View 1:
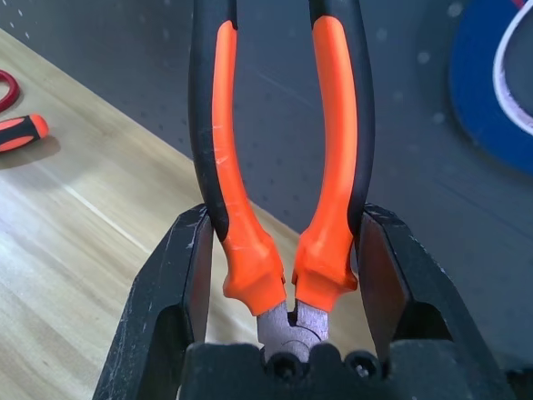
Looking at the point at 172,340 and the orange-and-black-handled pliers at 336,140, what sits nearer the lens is the point at 172,340.
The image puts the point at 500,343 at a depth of 26.7 cm.
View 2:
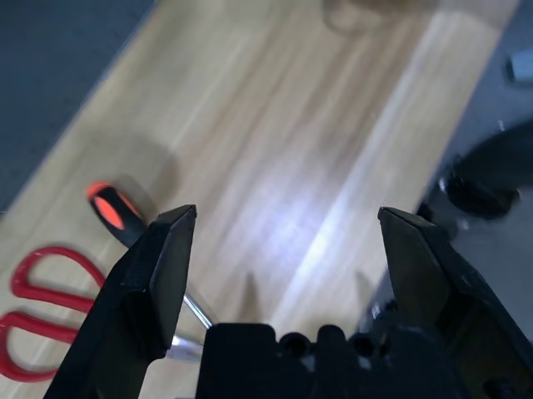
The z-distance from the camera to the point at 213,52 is 28.8 cm.
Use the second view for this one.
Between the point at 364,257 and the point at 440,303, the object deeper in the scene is the point at 364,257.
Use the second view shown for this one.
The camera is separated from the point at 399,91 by 25.6 cm.
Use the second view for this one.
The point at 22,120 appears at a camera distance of 25.1 cm.
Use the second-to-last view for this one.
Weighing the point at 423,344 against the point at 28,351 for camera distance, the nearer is the point at 423,344.
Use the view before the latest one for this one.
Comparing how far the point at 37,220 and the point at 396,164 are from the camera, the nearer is the point at 396,164.
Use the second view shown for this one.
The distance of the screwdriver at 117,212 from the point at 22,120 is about 10.6 cm.
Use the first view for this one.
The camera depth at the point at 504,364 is 27.7 cm.
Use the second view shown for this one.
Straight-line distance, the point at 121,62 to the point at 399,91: 24.4 cm.
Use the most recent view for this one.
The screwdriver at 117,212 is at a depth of 24.1 cm.
